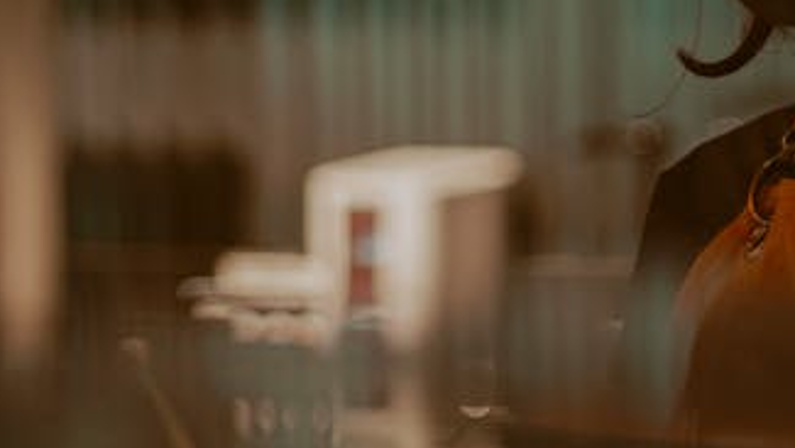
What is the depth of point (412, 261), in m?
3.705
